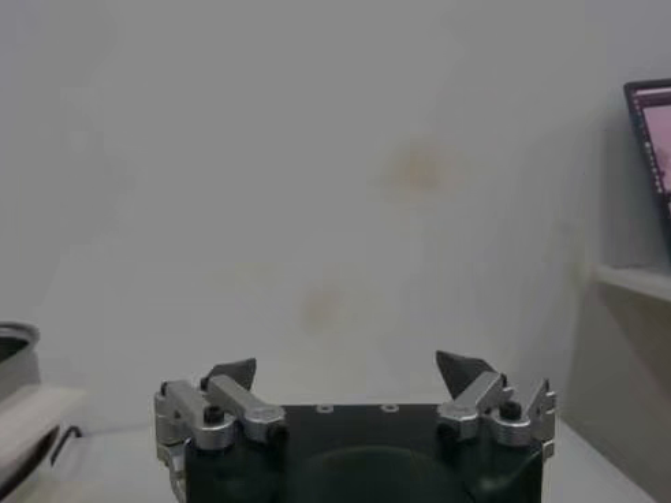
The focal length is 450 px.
3D distance between the surface at column 488, row 77 and the surface at column 342, row 324 (centimetres): 38.7
the surface at column 444, row 202 depth from viewpoint (centimetres): 62.2
the surface at column 480, row 104 z-depth (centimetres): 60.8
depth at the surface at column 488, row 77 (centimetres): 60.5
depth reading for the surface at column 157, row 103 (centimetres): 55.9
the surface at column 480, row 104–the surface at column 59, row 78 distance (centimetres): 53.5
the surface at column 446, row 157 observed depth (centimetres): 61.3
